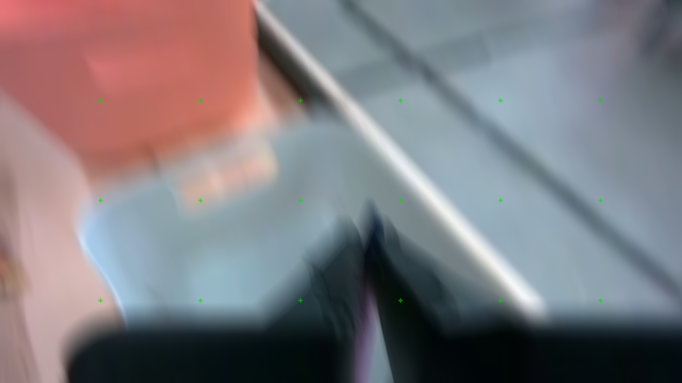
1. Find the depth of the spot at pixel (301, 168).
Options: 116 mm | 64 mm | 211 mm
211 mm
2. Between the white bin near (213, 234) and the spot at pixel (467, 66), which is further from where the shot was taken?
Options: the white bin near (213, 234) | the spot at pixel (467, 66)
the spot at pixel (467, 66)
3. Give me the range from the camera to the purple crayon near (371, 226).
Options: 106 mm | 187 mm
106 mm
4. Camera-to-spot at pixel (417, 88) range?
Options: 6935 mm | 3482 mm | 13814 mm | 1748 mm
1748 mm
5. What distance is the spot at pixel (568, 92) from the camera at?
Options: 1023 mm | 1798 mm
1798 mm
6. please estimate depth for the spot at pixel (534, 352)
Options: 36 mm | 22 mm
36 mm
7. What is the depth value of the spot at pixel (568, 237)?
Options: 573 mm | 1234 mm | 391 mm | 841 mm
1234 mm
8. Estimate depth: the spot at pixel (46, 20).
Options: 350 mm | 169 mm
169 mm
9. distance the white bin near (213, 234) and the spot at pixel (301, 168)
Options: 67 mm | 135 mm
67 mm
